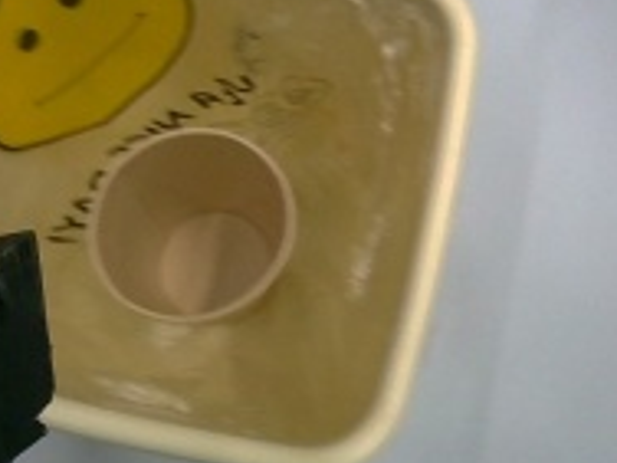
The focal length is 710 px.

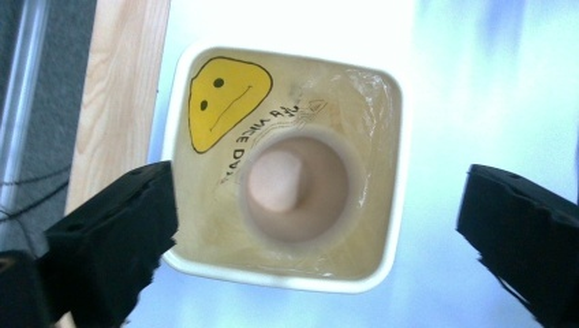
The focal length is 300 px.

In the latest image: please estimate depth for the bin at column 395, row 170 19.5 cm.
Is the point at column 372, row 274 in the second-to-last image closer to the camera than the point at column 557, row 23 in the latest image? Yes.
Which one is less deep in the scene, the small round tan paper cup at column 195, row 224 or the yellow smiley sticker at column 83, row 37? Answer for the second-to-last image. The yellow smiley sticker.
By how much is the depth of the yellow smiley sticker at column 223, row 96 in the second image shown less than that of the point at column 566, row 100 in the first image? 12.8 cm.
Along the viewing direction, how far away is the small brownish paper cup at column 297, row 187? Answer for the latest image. 32.8 cm.
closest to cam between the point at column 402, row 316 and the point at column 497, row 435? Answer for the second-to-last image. The point at column 402, row 316.
